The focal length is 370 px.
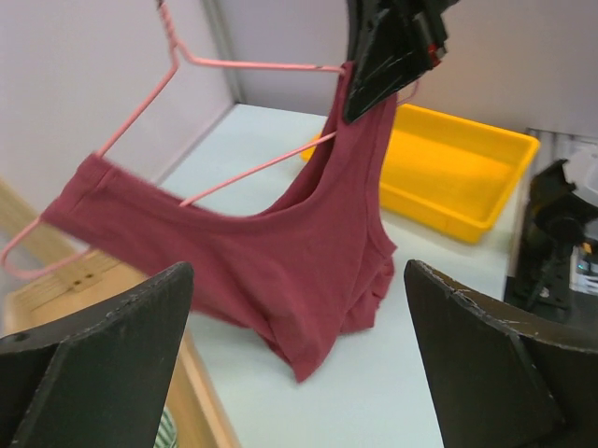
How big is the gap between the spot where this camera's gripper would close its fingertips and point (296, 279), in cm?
28.0

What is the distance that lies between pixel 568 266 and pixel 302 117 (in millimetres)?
629

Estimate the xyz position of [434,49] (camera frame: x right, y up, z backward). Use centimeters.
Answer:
(11.2, 14.9, -30.5)

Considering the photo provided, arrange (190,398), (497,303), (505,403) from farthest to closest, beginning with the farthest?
(190,398) → (497,303) → (505,403)

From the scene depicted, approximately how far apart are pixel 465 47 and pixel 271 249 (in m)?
0.58

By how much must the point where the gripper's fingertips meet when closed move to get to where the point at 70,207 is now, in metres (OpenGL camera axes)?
(-0.178, 0.033, -0.131)

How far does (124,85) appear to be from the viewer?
70.2cm

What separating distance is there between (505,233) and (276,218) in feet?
1.41

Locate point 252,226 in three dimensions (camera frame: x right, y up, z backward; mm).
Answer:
(-50, 1, -367)

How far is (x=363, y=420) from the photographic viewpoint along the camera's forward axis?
1.483 ft

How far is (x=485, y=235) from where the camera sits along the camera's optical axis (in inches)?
23.76

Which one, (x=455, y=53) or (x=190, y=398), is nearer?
(x=190, y=398)

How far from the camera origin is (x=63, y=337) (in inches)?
2.95

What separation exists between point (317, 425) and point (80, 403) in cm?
44.2

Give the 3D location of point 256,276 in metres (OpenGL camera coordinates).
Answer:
(-0.050, -0.054, -0.399)

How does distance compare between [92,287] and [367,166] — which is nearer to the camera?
[367,166]

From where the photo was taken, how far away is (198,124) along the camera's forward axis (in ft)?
2.95

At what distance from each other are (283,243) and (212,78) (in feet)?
2.24

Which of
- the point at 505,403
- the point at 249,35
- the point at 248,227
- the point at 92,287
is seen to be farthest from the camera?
the point at 249,35

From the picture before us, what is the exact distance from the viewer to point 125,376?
93 mm

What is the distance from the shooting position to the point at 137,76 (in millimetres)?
722

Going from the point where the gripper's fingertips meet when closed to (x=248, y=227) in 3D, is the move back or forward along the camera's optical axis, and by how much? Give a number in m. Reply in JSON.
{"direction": "forward", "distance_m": 0.216}

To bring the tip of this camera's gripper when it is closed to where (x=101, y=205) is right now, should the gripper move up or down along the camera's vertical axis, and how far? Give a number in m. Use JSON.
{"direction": "up", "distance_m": 0.035}

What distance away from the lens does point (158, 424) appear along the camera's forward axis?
0.11 meters

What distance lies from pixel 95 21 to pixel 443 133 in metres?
0.68

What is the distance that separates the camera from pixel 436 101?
0.78 metres

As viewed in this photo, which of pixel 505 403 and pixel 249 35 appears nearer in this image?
pixel 505 403
